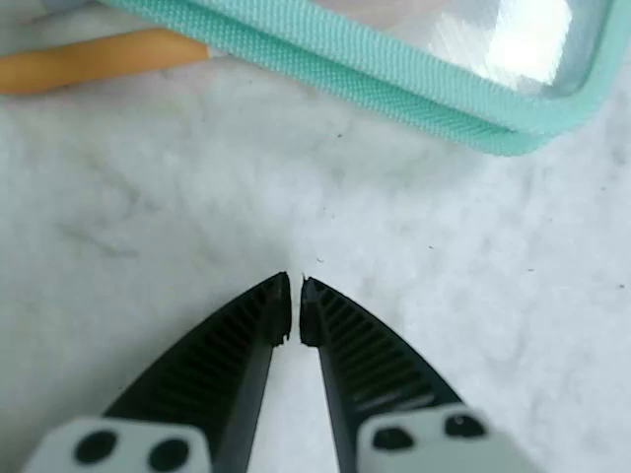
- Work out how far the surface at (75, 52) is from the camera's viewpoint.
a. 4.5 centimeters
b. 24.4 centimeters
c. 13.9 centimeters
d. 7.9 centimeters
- c.
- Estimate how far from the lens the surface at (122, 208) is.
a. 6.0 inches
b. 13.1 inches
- a.
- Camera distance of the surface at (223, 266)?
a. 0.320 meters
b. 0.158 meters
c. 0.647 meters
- b.
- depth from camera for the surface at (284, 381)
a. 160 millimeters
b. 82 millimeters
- a.
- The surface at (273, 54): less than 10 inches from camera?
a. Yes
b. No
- a.
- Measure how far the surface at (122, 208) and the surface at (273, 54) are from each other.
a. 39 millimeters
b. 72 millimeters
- b.
